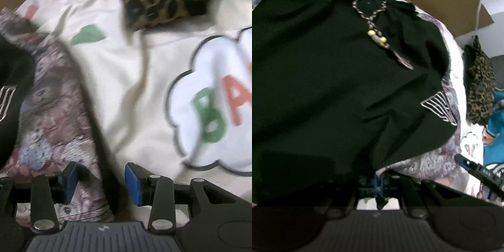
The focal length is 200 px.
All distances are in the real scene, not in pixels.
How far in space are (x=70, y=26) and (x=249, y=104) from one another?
25.5 cm

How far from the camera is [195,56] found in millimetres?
175

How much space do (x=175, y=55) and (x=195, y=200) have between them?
149mm

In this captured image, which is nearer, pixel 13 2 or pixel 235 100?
pixel 235 100

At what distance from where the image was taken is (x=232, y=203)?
0.233ft

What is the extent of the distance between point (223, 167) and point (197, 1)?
6.11 inches

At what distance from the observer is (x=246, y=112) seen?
147 mm

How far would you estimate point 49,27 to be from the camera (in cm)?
28.7

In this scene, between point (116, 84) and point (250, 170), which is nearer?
point (250, 170)

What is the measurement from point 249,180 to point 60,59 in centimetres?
23.6

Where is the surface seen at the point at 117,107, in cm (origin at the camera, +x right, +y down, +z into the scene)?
(-0.8, -1.8, 19.1)

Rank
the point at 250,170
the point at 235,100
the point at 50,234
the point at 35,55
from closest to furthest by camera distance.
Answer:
the point at 50,234
the point at 250,170
the point at 235,100
the point at 35,55

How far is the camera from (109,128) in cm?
18.7

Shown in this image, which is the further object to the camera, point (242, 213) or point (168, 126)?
point (168, 126)

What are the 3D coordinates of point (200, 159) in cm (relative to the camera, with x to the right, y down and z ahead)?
(6.0, 2.7, 15.2)

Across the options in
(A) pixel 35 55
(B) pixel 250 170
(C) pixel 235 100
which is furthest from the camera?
(A) pixel 35 55

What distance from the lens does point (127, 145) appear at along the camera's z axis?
181 millimetres

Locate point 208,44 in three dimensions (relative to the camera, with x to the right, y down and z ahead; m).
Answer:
(0.081, -0.077, 0.170)

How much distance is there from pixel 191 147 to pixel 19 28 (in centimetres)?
30.0

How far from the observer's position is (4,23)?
256 millimetres

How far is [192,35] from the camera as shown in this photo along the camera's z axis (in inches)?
7.45

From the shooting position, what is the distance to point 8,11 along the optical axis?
0.908ft

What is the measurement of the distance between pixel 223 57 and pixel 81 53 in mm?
165
